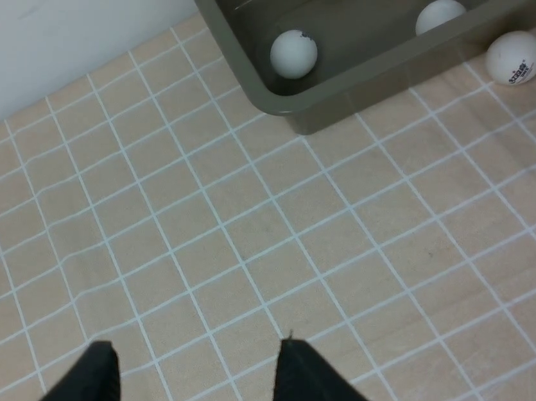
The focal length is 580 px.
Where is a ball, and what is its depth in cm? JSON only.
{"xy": [293, 53], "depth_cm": 48.6}
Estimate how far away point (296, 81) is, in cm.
51.2
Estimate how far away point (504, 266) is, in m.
0.412
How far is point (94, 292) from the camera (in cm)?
49.0
